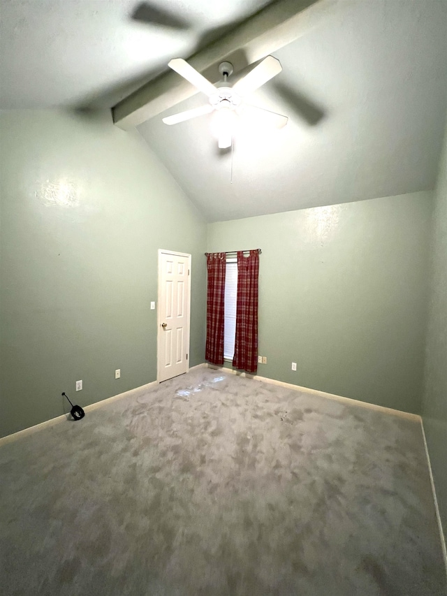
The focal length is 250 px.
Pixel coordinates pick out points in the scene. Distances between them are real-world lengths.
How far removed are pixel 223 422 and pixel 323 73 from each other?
3374 millimetres

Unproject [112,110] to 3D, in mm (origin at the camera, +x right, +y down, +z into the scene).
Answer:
(-1292, -2193, 2877)

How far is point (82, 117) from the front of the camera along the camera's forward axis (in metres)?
2.65

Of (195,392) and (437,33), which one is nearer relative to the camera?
(437,33)

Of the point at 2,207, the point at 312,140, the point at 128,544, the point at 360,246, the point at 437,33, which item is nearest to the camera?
the point at 128,544

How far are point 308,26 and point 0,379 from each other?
3639 mm

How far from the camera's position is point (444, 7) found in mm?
1511

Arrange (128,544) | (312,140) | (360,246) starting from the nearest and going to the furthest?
(128,544)
(312,140)
(360,246)

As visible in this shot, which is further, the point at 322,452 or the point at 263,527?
the point at 322,452

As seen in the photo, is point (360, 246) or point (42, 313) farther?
point (360, 246)

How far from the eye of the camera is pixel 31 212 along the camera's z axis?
2.30 m

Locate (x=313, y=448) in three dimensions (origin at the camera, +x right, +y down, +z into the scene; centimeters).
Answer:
(83, 138, 226)

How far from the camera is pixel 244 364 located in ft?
13.1

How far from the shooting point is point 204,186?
3.68 m

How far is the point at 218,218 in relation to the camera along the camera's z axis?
4230mm

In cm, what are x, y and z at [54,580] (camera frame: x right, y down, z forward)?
(-83, 138, 121)

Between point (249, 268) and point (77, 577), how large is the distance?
11.4ft

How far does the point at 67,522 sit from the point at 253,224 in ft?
12.5

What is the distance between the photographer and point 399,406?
2879 mm

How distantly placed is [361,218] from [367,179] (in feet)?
1.51

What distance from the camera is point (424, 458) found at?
2.16 metres

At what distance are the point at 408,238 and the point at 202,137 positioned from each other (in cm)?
266

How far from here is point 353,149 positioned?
102 inches
